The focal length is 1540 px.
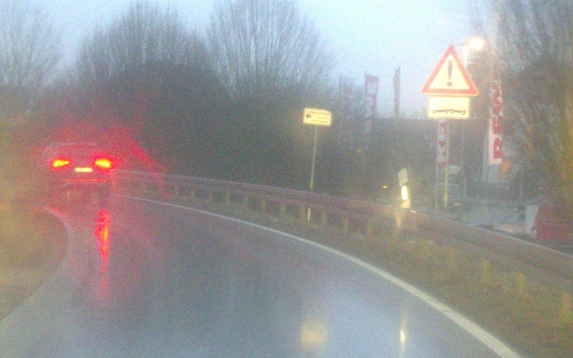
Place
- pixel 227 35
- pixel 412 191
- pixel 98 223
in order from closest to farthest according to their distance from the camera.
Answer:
pixel 412 191 < pixel 98 223 < pixel 227 35

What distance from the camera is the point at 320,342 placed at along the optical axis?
1298 inches

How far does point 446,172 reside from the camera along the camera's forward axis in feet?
72.5

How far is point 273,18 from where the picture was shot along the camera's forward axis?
50217 mm

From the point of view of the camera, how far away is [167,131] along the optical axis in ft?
199

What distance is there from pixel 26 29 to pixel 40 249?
5.91 meters

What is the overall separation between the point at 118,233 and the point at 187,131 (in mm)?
17083

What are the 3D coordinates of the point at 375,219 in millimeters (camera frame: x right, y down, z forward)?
(1254, 559, 21595)

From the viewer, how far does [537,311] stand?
15.2m

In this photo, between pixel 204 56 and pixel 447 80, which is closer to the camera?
pixel 447 80

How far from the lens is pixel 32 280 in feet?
54.0

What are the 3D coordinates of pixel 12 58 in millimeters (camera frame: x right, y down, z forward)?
(-4092, -1786, 23203)

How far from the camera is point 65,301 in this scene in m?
14.5

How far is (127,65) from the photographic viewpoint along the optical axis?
5903 cm

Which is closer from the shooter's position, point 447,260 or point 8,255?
point 8,255

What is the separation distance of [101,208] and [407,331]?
2388 centimetres

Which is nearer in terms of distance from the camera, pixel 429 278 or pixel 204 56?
pixel 429 278

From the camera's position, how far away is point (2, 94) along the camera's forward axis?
22802 millimetres

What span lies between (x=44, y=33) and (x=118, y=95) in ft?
118

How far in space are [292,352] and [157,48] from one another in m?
28.0

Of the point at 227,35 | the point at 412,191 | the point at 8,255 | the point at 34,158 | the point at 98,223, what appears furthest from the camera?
the point at 227,35

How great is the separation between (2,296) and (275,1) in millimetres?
35680

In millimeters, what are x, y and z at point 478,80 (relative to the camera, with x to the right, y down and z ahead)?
(2754, -1408, 22139)
